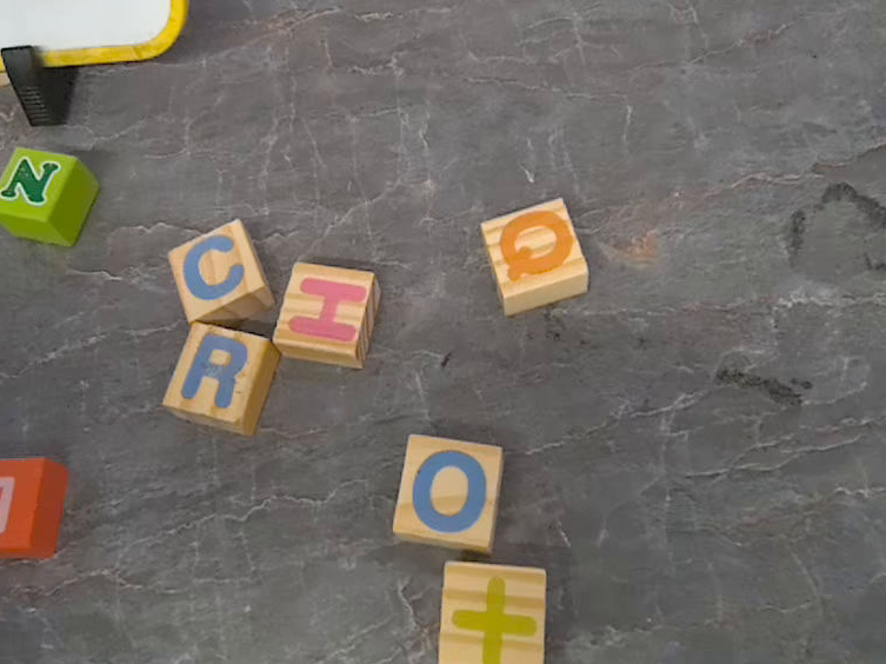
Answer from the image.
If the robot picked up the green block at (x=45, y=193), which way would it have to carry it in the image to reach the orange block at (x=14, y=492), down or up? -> down
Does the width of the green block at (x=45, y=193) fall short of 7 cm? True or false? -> true
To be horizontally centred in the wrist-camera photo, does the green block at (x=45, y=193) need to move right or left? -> right
